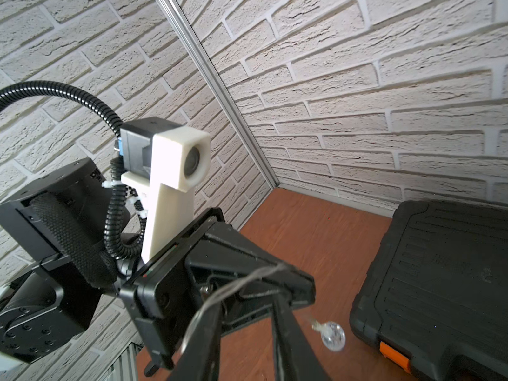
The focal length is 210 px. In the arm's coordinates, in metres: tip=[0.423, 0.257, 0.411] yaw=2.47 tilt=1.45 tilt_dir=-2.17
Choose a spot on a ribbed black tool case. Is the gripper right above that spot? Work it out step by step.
Ribbed black tool case: at (458, 300)
Going straight down, the gripper lands: below the image
Error right in the image ~ 0.148 m
Error up in the image ~ 0.113 m
Image right, in the arm's axes = (cos(yaw), sin(yaw)) = (cos(2.47), sin(2.47)) = (-0.783, 0.622)
Image up, in the arm's axes = (-sin(yaw), cos(yaw)) = (-0.622, -0.783)
Move = error right * image right + error up * image up = 0.148 * (-0.783, 0.622) + 0.113 * (-0.622, -0.783) = (-0.186, 0.004) m
New position = tip + move = (0.423, 0.257) + (-0.186, 0.004) = (0.237, 0.261) m
Distance to move = sqrt((-0.186)**2 + 0.004**2) = 0.186 m
Lined up (within 0.02 m)? 0.186 >= 0.02, so no
